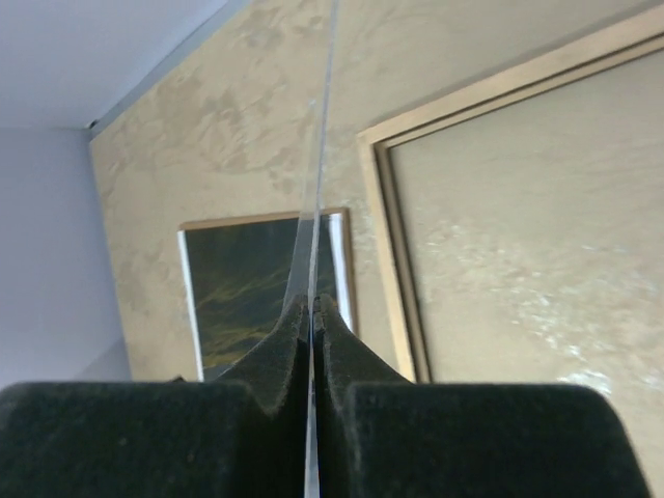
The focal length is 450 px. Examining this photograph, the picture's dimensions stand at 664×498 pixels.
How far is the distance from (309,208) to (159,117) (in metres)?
0.323

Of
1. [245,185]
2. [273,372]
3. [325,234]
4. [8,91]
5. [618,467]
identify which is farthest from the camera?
[8,91]

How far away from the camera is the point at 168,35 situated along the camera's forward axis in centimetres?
58.5

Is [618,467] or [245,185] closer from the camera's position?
[618,467]

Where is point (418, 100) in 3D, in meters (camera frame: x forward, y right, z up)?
(0.377, 0.071, 0.123)

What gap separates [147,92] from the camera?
25.88 inches

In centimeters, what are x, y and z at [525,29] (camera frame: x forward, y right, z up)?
(31.7, 13.4, 15.2)

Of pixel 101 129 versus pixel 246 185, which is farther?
pixel 101 129

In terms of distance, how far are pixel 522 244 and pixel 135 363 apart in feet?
2.307

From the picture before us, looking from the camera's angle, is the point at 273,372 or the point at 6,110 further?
the point at 6,110

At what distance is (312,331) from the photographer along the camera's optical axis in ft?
0.354

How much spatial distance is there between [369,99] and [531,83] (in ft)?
0.459

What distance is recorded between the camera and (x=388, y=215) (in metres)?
0.402

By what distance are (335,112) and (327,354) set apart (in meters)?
0.375

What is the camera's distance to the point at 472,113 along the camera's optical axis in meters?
0.349

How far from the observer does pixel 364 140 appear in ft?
1.310

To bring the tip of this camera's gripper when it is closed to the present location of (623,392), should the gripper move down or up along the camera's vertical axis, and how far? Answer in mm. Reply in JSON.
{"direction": "down", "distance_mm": 78}

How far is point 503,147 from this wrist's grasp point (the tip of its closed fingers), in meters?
0.247

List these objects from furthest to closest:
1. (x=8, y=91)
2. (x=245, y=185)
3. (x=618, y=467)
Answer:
(x=8, y=91) → (x=245, y=185) → (x=618, y=467)

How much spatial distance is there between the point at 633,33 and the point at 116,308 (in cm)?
85.7

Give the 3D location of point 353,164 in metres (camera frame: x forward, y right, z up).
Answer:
(0.428, 0.020, 0.080)

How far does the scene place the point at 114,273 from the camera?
31.76 inches

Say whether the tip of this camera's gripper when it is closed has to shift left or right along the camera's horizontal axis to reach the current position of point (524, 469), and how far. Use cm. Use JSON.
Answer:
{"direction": "right", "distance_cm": 2.0}

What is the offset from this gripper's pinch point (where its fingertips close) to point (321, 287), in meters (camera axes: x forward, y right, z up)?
(0.314, -0.005, -0.022)

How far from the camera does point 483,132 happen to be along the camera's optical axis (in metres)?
0.345

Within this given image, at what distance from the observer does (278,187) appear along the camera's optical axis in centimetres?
49.7

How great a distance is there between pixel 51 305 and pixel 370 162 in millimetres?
669
